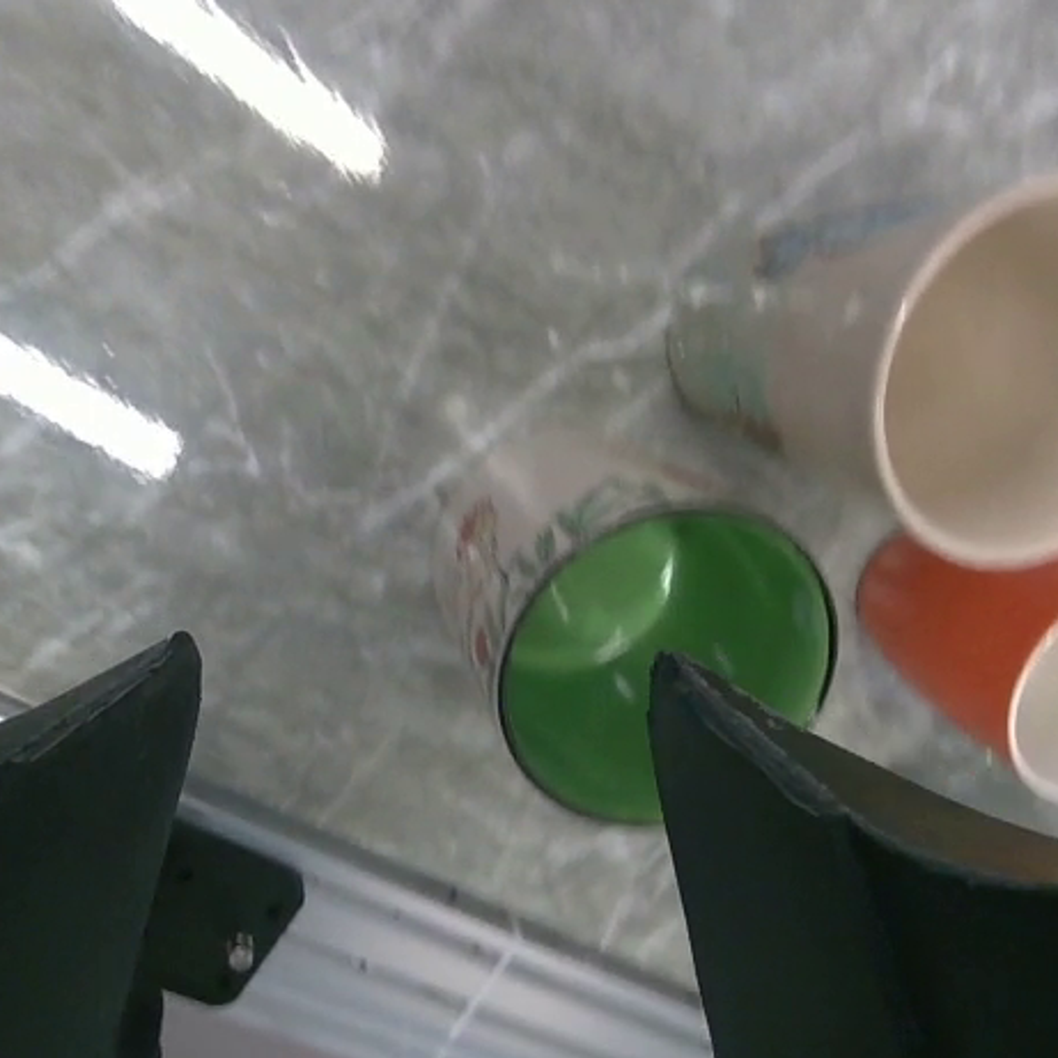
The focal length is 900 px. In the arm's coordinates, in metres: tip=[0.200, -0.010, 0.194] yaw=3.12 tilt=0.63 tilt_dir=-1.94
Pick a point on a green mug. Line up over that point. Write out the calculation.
Green mug: pixel (694, 586)
Spot straight below the gripper: (323, 457)
Offset right in the image ~ 0.131 m
Offset up in the image ~ -0.047 m
Image right, in the arm's axes = (cos(yaw), sin(yaw)) = (cos(3.12), sin(3.12)) = (-1.000, 0.022)
Image up, in the arm's axes = (-sin(yaw), cos(yaw)) = (-0.022, -1.000)
Move = offset right * image right + offset up * image up = 0.131 * (-1.000, 0.022) + (-0.047) * (-0.022, -1.000) = (-0.130, 0.050) m
Goal = tip + move = (0.200, -0.010) + (-0.130, 0.050) = (0.070, 0.040) m
Length of the move = sqrt((-0.130)**2 + 0.050**2) = 0.139 m
Already lined up (within 0.02 m)? 0.139 >= 0.02, so no
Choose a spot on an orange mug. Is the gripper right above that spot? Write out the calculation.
Orange mug: pixel (999, 664)
Spot straight below the gripper: (323, 457)
Offset right in the image ~ 0.214 m
Offset up in the image ~ -0.060 m
Image right, in the arm's axes = (cos(yaw), sin(yaw)) = (cos(3.12), sin(3.12)) = (-1.000, 0.022)
Image up, in the arm's axes = (-sin(yaw), cos(yaw)) = (-0.022, -1.000)
Move = offset right * image right + offset up * image up = 0.214 * (-1.000, 0.022) + (-0.060) * (-0.022, -1.000) = (-0.213, 0.065) m
Goal = tip + move = (0.200, -0.010) + (-0.213, 0.065) = (-0.013, 0.055) m
Length of the move = sqrt((-0.213)**2 + 0.065**2) = 0.223 m
Lined up (within 0.02 m)? 0.223 >= 0.02, so no
